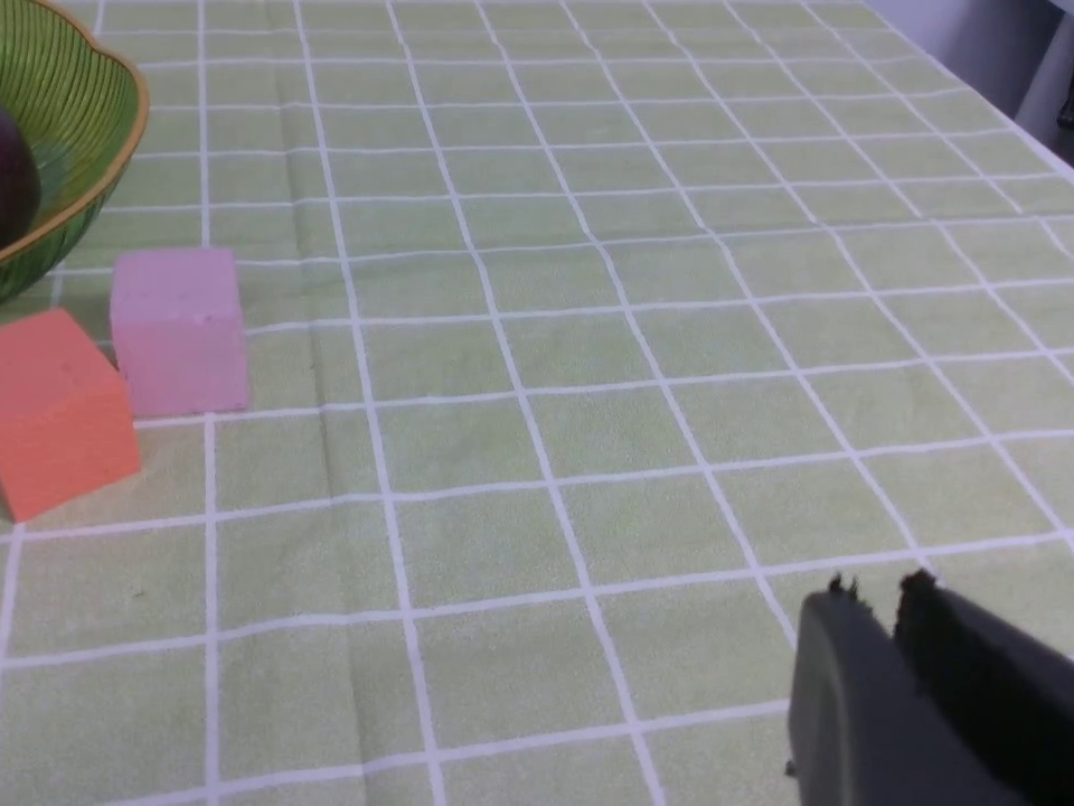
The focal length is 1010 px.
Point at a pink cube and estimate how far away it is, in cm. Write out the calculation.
Position in the image: (175, 306)
Opposite edges: (171, 249), (185, 414)
Apparent size = √((185 - 171)² + (414 - 249)²) = 166 px
Real size ≈ 5.0 cm
Distance from the camera = focal length · real size / apparent size = 1010 · 5.0 / 166 = 30.4 cm
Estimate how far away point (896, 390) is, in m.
0.341
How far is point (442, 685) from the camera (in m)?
0.247
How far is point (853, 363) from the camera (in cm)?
35.1
